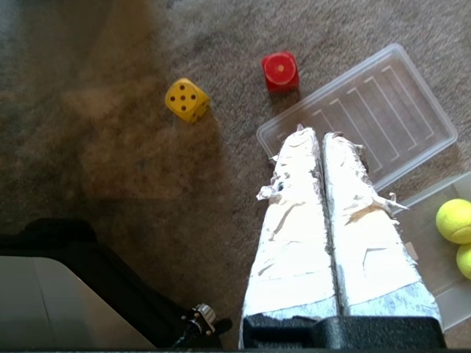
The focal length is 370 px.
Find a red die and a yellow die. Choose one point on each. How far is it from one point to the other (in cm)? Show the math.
Red die: at (280, 71), depth ≈ 54.0 cm
Yellow die: at (186, 100), depth ≈ 53.8 cm
Gap across the image ≈ 14.4 cm
Depth gap = 54.0 − 53.8 = 0.2 cm
Total distance = √(gap across the image² + depth gap²) = √(14.4² + 0.2²) = 14.4 cm
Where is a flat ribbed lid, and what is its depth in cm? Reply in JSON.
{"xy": [361, 112], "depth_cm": 58.1}
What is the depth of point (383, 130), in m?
0.579
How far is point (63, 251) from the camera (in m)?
0.359
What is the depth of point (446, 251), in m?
0.574
